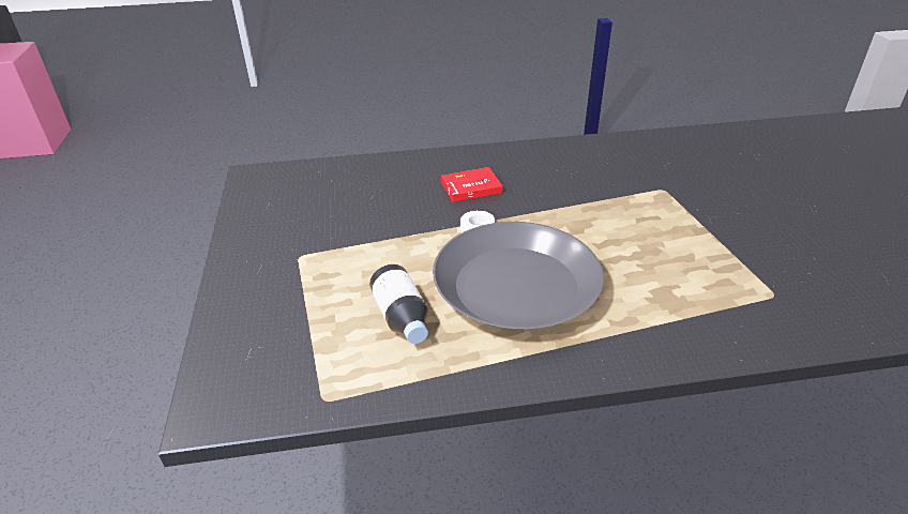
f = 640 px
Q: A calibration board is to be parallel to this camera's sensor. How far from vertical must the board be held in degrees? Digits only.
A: 38
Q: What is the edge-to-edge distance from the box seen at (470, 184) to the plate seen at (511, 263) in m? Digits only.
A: 0.134
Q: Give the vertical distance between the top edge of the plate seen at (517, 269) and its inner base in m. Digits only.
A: 0.031
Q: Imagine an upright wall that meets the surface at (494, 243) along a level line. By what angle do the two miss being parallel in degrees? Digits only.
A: 49
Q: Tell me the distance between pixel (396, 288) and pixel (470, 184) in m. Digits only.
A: 0.370
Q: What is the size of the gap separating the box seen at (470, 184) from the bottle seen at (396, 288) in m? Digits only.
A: 0.259
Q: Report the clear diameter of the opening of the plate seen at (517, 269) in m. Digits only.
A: 0.252
